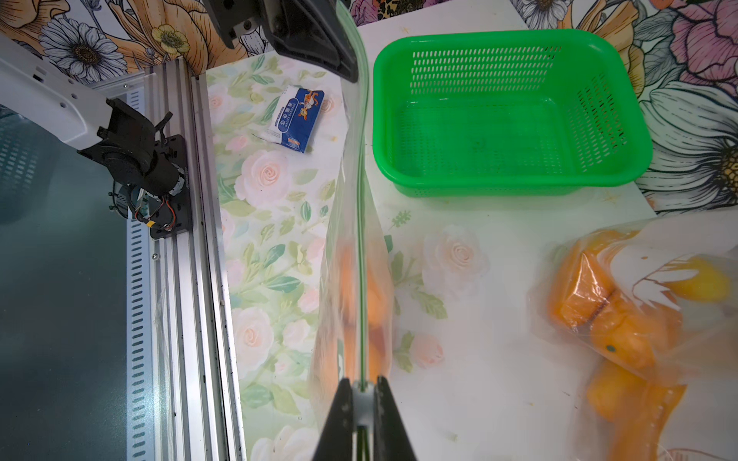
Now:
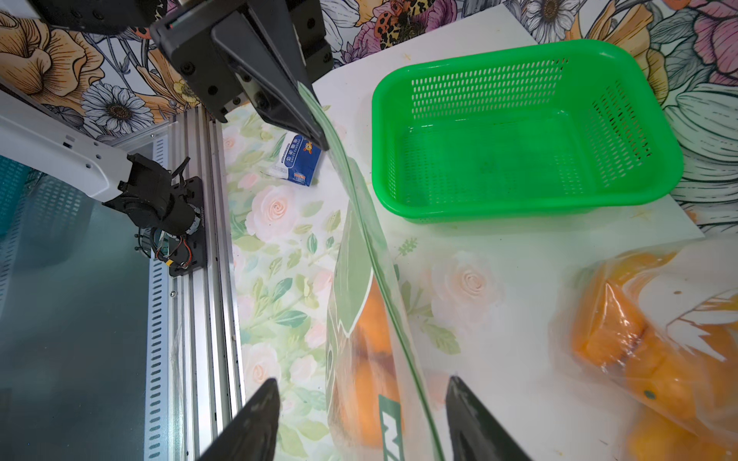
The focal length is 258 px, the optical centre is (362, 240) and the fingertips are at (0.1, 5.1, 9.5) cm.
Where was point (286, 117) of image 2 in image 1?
[308, 45]
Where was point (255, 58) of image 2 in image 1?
out of view
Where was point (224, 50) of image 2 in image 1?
out of view
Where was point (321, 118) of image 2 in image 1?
[356, 44]
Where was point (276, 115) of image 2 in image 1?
[295, 42]
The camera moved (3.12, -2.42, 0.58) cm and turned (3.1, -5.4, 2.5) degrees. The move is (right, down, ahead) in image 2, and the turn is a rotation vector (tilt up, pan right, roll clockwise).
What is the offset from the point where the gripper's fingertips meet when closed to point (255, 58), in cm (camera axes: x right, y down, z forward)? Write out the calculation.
Match in image 1: out of view, so can't triangulate
Depth by eye ~ 14.8 cm
Right of the camera ~ -6.1 cm
Down from the camera ~ -9.8 cm
From the fingertips = (right, down, depth) - fingertips = (-6.1, -9.8, 14.8) - (0.1, 5.1, 9.5) = (-6.2, -14.9, 5.3) cm
Between the fingers? no
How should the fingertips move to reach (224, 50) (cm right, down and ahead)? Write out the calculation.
Match in image 1: out of view, so can't triangulate
Depth by eye ~ 14.7 cm
Right of the camera ~ -7.9 cm
Down from the camera ~ -10.1 cm
From the fingertips = (right, down, depth) - fingertips = (-7.9, -10.1, 14.7) - (0.1, 5.1, 9.5) = (-8.0, -15.2, 5.2) cm
Between the fingers? no
